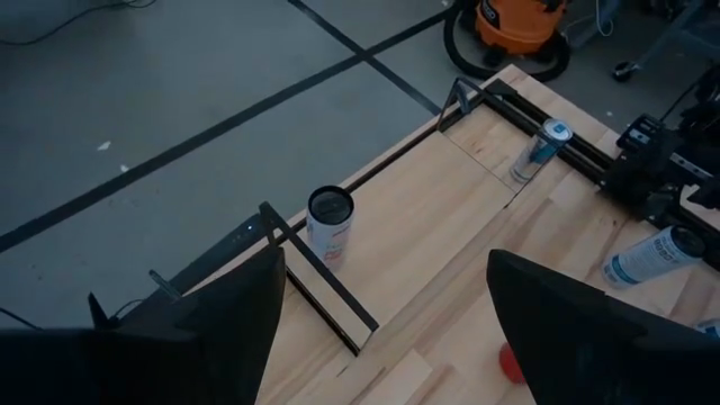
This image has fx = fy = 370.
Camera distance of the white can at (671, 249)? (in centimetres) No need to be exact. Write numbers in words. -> Fifty-three centimetres.
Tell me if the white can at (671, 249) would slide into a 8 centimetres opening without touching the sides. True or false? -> True.
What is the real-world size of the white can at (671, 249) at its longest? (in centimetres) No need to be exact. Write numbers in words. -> Sixteen centimetres.
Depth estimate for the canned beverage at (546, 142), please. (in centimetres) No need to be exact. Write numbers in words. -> Sixty-five centimetres.
